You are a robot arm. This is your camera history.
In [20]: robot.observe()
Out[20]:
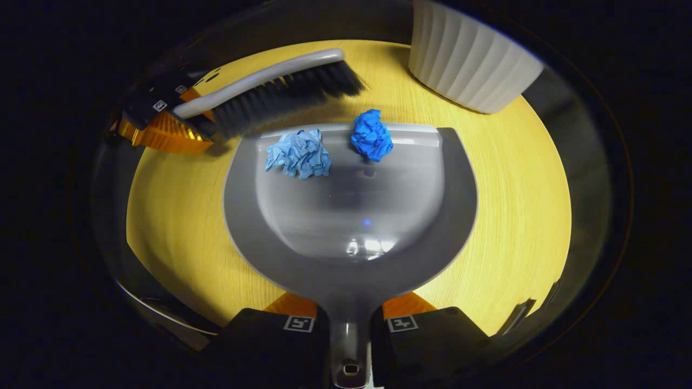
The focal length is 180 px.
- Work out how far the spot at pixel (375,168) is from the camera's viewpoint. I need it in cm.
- about 16.1 cm
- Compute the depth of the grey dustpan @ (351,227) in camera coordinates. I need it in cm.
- about 15.1 cm
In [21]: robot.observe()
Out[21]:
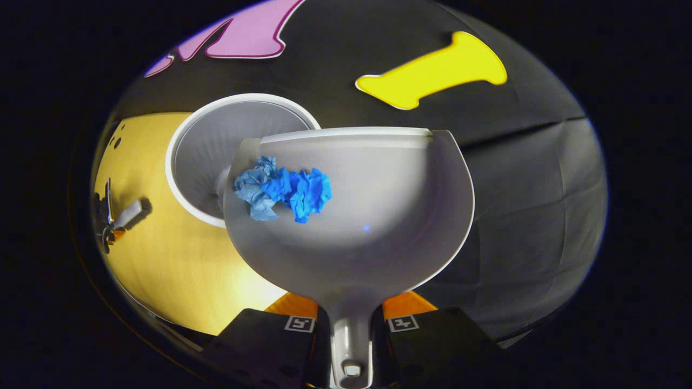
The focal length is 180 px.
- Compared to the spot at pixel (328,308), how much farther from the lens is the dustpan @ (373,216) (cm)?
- about 5.7 cm
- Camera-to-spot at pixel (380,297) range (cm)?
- about 9.2 cm
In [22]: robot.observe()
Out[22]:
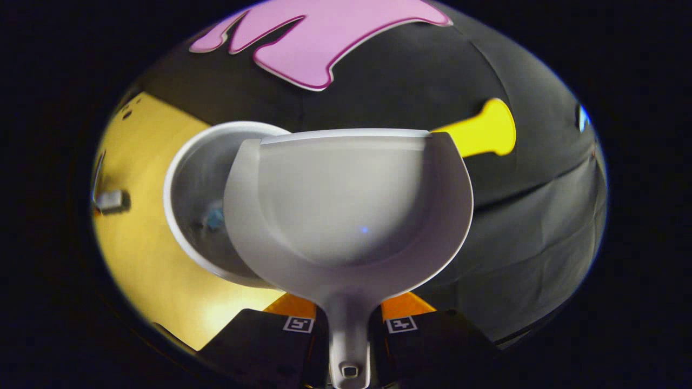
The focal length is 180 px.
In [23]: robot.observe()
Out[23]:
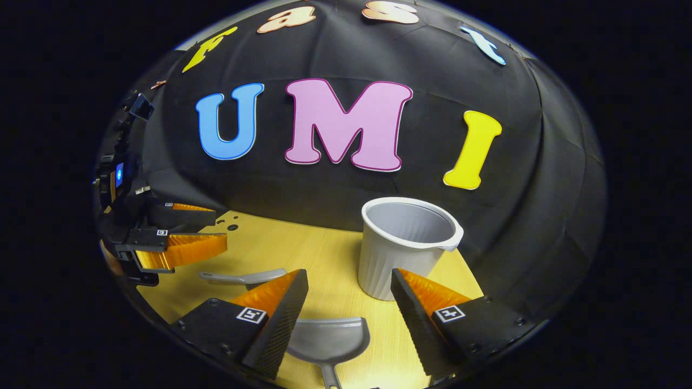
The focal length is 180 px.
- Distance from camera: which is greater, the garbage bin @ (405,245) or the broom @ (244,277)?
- the broom
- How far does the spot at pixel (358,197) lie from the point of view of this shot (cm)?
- about 57.0 cm
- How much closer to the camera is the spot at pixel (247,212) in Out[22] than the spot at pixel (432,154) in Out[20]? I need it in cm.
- 2.4 cm
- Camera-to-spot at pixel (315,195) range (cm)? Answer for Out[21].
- about 12.9 cm
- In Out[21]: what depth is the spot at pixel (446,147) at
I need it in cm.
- about 13.8 cm
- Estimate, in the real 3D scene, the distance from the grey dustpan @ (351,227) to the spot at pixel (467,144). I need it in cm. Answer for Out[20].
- about 18.3 cm
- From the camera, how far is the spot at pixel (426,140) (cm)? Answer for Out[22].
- about 14.5 cm
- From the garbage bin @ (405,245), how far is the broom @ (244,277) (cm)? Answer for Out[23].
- about 40.1 cm
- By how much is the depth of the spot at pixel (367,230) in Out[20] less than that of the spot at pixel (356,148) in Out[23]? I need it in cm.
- 32.7 cm
